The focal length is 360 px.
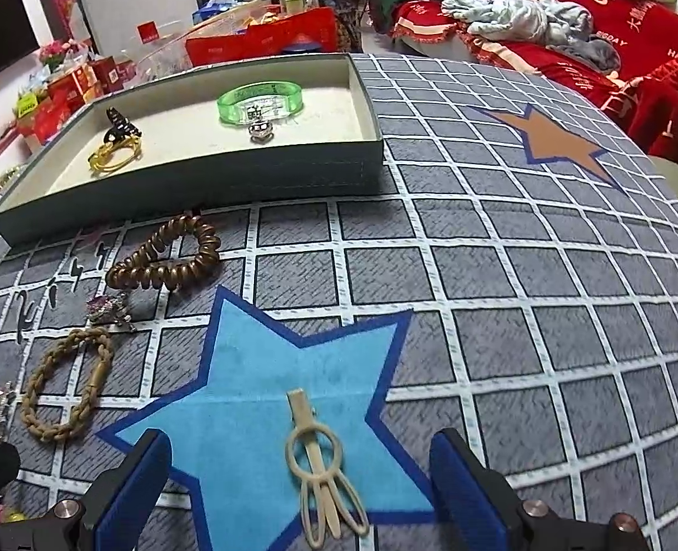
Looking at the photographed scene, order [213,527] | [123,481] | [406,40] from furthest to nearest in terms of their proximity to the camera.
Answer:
[406,40] → [213,527] → [123,481]

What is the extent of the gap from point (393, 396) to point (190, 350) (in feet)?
0.28

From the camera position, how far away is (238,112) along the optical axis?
0.873 feet

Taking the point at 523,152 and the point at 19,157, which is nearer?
the point at 523,152

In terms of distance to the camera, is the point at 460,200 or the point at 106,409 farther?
the point at 460,200

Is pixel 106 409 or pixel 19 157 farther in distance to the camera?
pixel 19 157

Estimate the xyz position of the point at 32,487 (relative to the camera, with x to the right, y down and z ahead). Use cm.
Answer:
(-13.3, 8.7, 9.3)

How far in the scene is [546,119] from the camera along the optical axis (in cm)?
31.5

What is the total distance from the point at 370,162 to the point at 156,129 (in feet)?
0.74

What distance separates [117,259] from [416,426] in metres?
0.18

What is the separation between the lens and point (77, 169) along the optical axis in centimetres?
26.7

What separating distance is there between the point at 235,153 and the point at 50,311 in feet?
0.45

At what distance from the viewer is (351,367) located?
13.6 cm

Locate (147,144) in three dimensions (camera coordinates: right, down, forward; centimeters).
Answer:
(-16.0, -12.1, 27.0)

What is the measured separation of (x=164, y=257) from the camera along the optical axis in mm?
179

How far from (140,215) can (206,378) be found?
0.427ft

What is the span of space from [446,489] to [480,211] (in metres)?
0.16

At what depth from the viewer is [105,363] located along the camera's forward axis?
0.433 feet

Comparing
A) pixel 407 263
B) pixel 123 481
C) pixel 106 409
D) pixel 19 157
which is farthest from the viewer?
pixel 19 157

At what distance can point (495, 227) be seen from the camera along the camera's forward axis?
191 millimetres

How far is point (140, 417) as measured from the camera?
12.1 cm

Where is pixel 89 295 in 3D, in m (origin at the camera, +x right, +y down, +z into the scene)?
(-0.135, 0.006, 0.164)

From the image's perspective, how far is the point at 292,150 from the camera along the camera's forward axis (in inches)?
7.14
